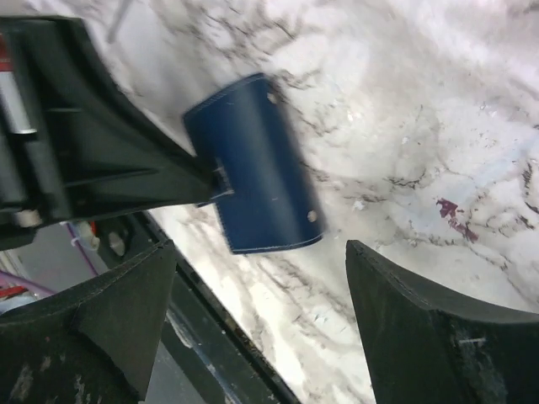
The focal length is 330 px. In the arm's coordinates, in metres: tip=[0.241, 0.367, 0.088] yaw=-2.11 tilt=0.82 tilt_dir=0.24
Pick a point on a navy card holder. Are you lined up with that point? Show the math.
Navy card holder: pixel (238, 130)
Spot straight below the gripper: (331, 206)
Offset right in the image ≈ -0.048 m
Offset up in the image ≈ 0.046 m
Image right, in the arm's axes = (cos(yaw), sin(yaw)) = (cos(-2.11), sin(-2.11)) = (-0.513, -0.858)
Image up, in the arm's axes = (-sin(yaw), cos(yaw)) = (0.858, -0.513)
Move = offset right × image right + offset up × image up = -0.048 × (-0.513, -0.858) + 0.046 × (0.858, -0.513) = (0.064, 0.018) m
Goal = tip + move = (0.241, 0.367) + (0.064, 0.018) = (0.305, 0.385) m
Length of the move = √(0.064² + 0.018²) = 0.066 m
Lined up (within 0.02 m)? 0.066 ≥ 0.02, so no
